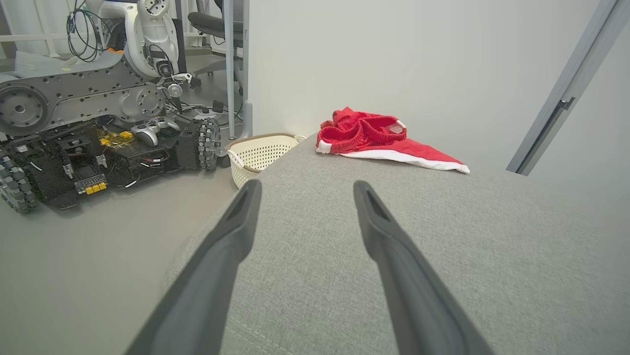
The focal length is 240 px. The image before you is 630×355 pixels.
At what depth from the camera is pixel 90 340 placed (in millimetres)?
454

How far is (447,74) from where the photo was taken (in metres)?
0.70

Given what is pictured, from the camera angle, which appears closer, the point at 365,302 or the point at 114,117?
the point at 365,302

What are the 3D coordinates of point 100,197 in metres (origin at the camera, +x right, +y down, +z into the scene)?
(-0.739, 0.092, 0.800)

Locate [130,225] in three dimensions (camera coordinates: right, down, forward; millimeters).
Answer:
(-562, 166, 717)

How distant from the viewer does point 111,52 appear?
0.83 m

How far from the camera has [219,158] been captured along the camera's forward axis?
40.59 inches

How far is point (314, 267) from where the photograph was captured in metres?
0.24

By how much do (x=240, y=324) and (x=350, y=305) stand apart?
0.09 meters

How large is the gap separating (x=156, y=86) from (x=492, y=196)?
1067 mm

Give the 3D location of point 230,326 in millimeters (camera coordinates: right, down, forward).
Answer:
(-70, 129, 195)

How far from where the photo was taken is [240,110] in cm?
118.1

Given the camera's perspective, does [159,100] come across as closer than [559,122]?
No

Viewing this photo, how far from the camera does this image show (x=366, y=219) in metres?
0.09

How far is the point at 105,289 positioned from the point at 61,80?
0.63 m

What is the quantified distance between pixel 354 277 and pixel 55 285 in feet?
2.44

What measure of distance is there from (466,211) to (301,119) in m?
0.77

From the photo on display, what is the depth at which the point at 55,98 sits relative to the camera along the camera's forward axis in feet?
2.22

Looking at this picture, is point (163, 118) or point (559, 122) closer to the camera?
point (559, 122)

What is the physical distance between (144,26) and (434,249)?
3.194 ft

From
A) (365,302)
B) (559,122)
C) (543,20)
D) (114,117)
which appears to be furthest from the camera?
(114,117)

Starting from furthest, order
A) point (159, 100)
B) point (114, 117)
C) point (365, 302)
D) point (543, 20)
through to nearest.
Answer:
point (159, 100), point (114, 117), point (543, 20), point (365, 302)

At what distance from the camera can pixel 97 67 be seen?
756 mm
